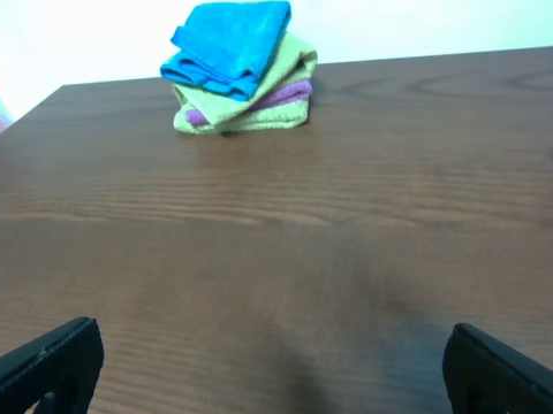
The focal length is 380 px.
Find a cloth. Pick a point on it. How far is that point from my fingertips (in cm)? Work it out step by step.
Where the fingertips would meet: at (266, 339), depth: about 9.5 cm
Cloth: at (229, 35), depth: about 43.4 cm
Forward = object depth - fingertip depth = 43.4 - 9.5 = 33.9 cm
Right of the fingertips: about -4.7 cm
Down from the fingertips: about -23.5 cm
Straight-line distance = sqrt(forward^2 + right^2 + down^2) = sqrt(33.9^2 + (-4.7)^2 + (-23.5)^2) = 41.5 cm
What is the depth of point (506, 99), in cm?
42.6
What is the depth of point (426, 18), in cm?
53.8
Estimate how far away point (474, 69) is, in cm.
49.0
